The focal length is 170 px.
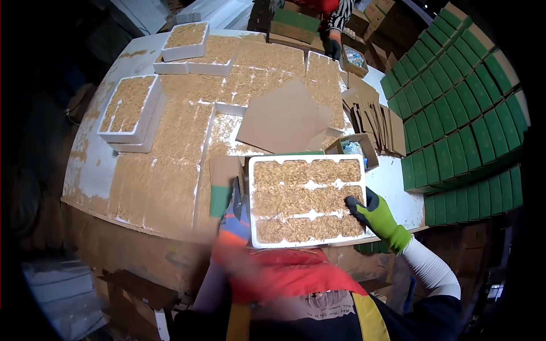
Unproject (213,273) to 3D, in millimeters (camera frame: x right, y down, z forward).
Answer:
(-109, 203, 286)

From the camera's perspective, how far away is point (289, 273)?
0.245 m

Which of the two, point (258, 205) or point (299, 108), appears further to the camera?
point (299, 108)

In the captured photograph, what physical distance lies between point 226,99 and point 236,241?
0.513 meters

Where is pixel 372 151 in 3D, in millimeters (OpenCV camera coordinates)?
(420, -77, 621)

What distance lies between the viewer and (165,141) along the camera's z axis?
52.5 cm

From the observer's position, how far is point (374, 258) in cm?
131.5

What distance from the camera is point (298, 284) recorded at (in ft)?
0.684

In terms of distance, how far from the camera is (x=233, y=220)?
32.9 cm

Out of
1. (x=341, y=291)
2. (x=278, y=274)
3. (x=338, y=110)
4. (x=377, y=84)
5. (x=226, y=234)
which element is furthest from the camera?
(x=377, y=84)

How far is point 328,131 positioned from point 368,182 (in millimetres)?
303

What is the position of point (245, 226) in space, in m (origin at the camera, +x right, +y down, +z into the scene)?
(-0.047, 0.108, 0.324)

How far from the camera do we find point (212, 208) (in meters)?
0.513

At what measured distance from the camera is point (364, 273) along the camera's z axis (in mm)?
1364

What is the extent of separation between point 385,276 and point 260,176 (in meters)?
2.033

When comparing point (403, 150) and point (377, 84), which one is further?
point (377, 84)

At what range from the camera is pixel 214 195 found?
1.724 ft

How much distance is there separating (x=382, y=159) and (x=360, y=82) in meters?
0.517

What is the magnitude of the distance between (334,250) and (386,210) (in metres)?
1.255

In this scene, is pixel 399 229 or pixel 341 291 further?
pixel 399 229

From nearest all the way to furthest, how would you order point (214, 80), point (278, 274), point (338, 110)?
point (278, 274)
point (214, 80)
point (338, 110)

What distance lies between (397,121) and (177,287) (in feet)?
6.241

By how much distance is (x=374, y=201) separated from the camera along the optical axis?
0.309m
